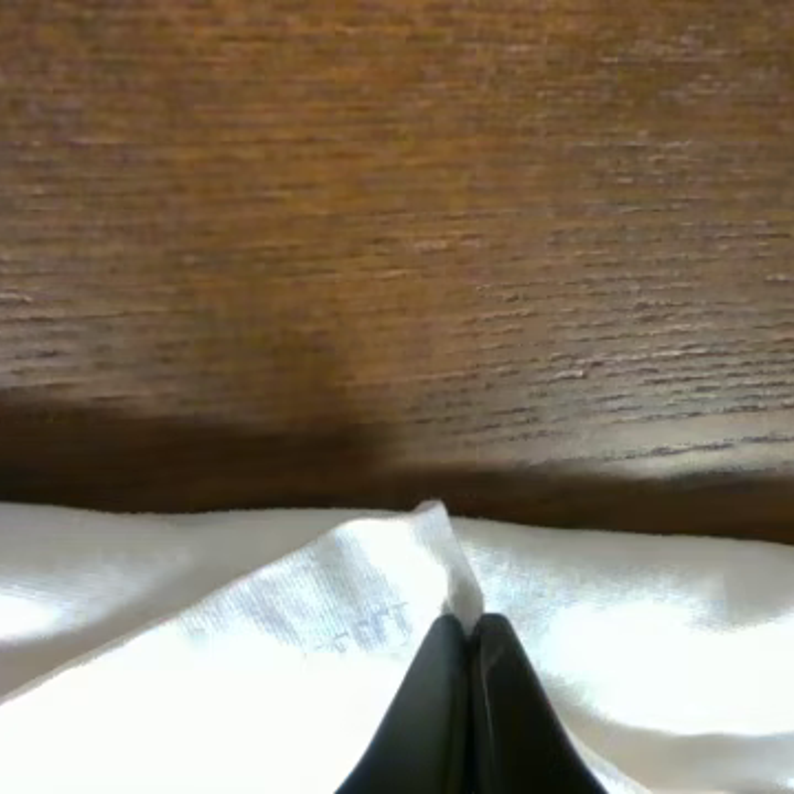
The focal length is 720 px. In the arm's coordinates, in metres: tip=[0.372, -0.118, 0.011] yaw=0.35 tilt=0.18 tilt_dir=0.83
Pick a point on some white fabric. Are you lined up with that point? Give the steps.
White fabric: at (27, 649)
Where the gripper would land: (463, 610)
Error right in the image ≈ -0.062 m
Error up in the image ≈ -0.003 m
Image right, in the arm's axes = (cos(yaw), sin(yaw)) = (cos(0.35), sin(0.35)) = (0.939, 0.343)
Image up, in the arm's axes = (-sin(yaw), cos(yaw)) = (-0.343, 0.939)
Move = error right · image right + error up · image up = -0.062 · (0.939, 0.343) + (-0.003) · (-0.343, 0.939) = (-0.057, -0.024) m
Target = tip + move = (0.372, -0.118) + (-0.057, -0.024) = (0.315, -0.142) m
Distance to move = √((-0.057)² + (-0.024)²) = 0.062 m
Lined up (within 0.02 m)? 0.062 ≥ 0.02, so no
